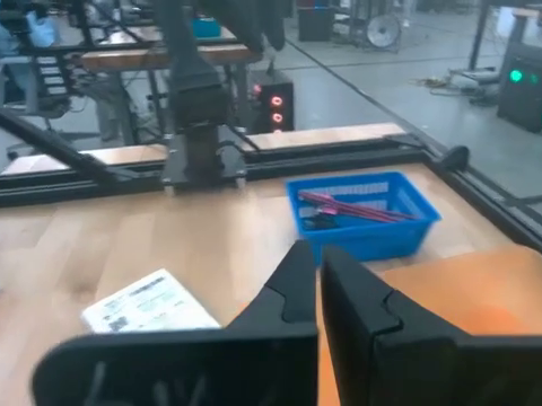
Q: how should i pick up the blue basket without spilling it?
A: grip it by the rim, keep it level
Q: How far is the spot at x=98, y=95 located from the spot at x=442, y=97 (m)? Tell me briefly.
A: About 3.2 metres.
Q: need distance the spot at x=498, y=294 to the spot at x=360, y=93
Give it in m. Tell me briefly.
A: They're about 3.8 metres apart.
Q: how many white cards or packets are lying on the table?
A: just one
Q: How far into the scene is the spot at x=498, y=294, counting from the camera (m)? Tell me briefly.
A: Roughly 0.3 metres.
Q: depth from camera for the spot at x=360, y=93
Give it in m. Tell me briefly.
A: Roughly 3.8 metres from the viewpoint.
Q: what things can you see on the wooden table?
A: a blue basket with thin reddish items in it, a white labelled packet, something orange, and a black frame with a robot arm
